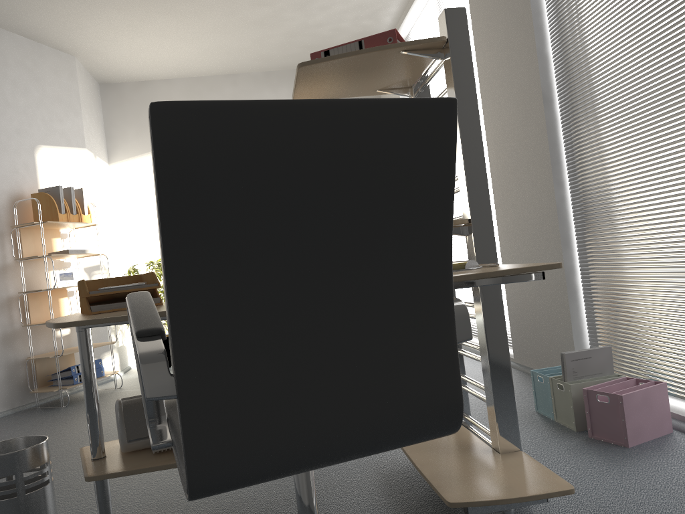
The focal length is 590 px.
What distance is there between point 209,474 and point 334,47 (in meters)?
1.57

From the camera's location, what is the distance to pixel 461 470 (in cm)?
178

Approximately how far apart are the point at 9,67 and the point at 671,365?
5.04m

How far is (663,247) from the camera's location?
2392mm

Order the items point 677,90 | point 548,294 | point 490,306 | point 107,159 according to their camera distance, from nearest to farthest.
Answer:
1. point 490,306
2. point 677,90
3. point 548,294
4. point 107,159

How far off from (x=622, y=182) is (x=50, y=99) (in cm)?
463

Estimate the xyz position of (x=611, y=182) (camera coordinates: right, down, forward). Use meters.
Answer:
(1.21, -0.34, 2.68)

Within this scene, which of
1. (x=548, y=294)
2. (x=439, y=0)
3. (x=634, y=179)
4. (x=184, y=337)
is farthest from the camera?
(x=439, y=0)

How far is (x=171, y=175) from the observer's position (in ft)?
2.70

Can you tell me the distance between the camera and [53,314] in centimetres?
441

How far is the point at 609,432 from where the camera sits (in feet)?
7.35

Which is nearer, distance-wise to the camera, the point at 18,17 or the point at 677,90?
the point at 677,90

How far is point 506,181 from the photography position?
3.64 meters

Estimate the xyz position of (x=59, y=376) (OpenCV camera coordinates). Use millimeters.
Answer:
(-2178, 918, 4561)

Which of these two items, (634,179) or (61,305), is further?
(61,305)

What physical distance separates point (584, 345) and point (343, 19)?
145 inches

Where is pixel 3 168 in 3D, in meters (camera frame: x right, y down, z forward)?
(-2.62, -0.68, 4.58)

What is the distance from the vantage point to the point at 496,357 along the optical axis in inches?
74.2

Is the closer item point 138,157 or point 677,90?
point 677,90

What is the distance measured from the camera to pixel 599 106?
2.71 meters

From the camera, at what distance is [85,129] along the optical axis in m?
5.51

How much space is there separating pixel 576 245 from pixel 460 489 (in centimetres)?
182

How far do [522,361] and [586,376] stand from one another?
125 cm
